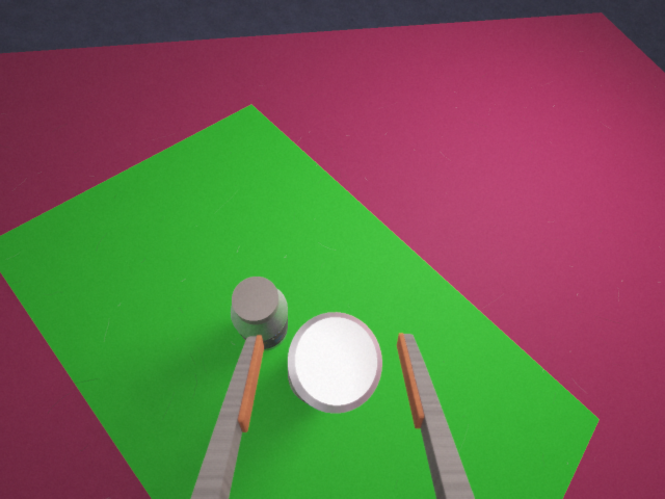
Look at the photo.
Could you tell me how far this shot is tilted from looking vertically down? 26°
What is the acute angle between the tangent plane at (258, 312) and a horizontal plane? 0°
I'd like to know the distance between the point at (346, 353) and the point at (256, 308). 3 inches
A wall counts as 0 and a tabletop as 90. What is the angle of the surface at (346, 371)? 90°
